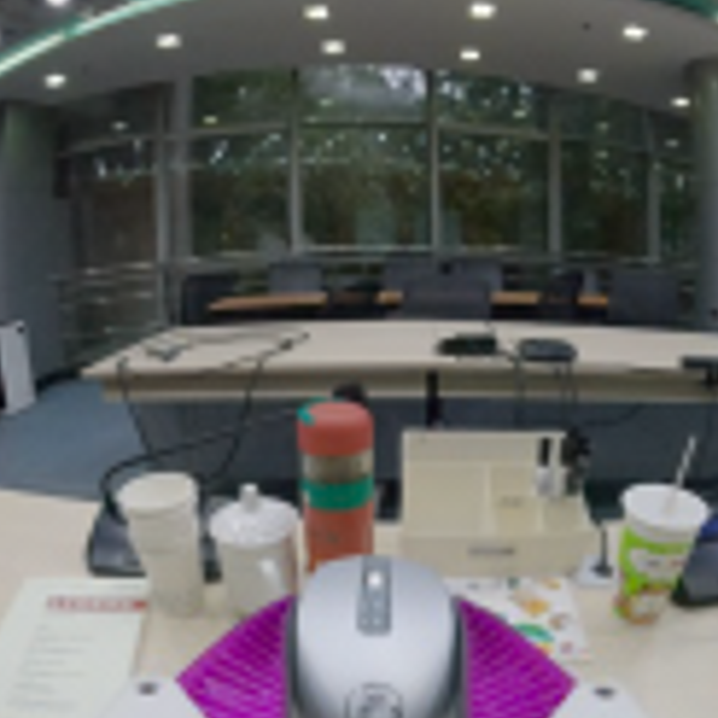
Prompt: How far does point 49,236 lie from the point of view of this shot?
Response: 4.51 m

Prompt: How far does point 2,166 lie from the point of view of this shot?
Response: 3.68 m

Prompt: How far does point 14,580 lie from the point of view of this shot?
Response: 0.49 m

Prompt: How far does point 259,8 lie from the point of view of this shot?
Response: 3.08 m

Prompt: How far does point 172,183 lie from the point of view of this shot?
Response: 4.79 m

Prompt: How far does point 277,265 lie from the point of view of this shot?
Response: 4.42 m

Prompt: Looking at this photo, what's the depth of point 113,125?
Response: 4.54 m

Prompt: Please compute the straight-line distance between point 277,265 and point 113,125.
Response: 2.53 m

